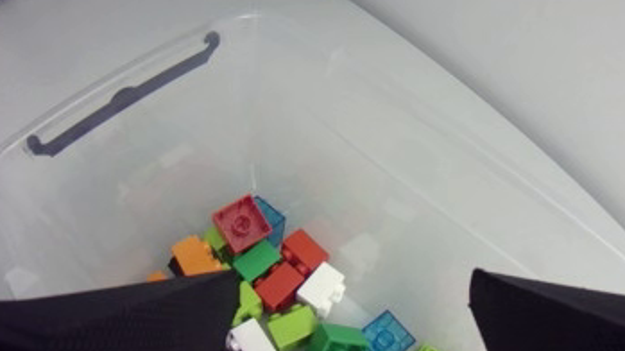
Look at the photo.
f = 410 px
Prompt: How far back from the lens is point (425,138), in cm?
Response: About 18.5 cm.

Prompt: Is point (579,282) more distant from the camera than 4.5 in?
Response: Yes.

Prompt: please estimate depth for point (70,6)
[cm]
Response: About 56.6 cm.

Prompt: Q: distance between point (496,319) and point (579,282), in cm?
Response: About 9.9 cm.

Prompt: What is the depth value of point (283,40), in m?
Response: About 0.219 m.

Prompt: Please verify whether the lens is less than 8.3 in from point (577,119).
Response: No.

